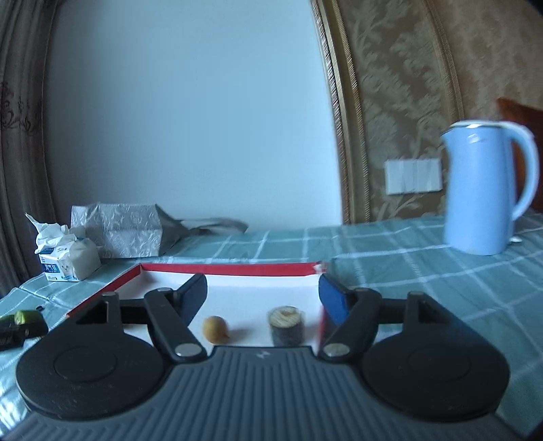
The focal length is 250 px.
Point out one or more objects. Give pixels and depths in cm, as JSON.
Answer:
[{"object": "dark stub", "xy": [286, 325], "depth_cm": 21.8}, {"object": "small brown fruit", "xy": [216, 329], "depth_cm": 22.7}]

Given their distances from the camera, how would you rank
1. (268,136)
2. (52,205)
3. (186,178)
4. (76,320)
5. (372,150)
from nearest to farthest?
(76,320), (372,150), (268,136), (186,178), (52,205)

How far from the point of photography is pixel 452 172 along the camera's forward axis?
0.36 m

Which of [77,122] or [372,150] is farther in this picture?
[77,122]

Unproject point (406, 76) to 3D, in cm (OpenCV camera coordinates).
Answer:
(39.3, -38.2, 53.0)

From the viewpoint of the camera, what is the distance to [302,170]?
0.72 metres

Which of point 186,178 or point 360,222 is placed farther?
point 186,178

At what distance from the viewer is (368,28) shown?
51.2 cm

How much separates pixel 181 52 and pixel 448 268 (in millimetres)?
927

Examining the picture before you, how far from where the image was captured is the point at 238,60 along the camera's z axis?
26.53 inches

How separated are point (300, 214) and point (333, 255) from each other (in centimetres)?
33.5

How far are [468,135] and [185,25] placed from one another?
0.88m

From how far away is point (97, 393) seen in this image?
3.5 centimetres

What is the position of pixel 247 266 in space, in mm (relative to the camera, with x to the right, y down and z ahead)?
(-21, 73, 363)

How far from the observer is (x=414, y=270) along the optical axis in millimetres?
326

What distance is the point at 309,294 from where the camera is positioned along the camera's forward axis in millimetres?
319

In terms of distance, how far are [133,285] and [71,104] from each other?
96.6 centimetres

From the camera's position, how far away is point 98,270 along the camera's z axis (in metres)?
0.47
